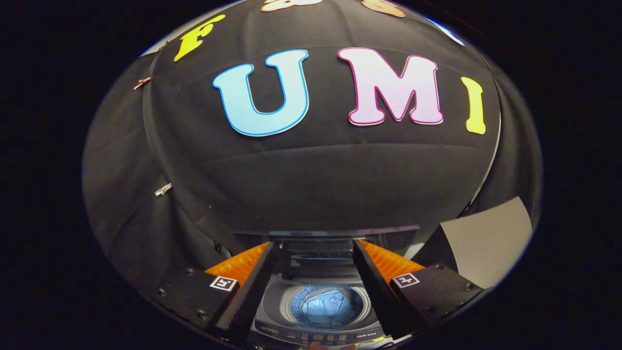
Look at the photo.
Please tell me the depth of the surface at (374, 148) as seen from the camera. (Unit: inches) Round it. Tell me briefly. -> From the lens, the surface at (374, 148) is about 19 inches away.
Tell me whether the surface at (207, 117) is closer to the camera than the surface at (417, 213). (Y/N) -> Y.
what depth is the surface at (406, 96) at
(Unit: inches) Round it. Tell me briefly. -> The depth of the surface at (406, 96) is 15 inches.
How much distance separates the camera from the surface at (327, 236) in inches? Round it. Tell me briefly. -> The surface at (327, 236) has a depth from the camera of 9 inches.
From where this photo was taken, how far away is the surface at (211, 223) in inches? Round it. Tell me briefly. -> From the viewpoint of this photo, the surface at (211, 223) is 31 inches away.
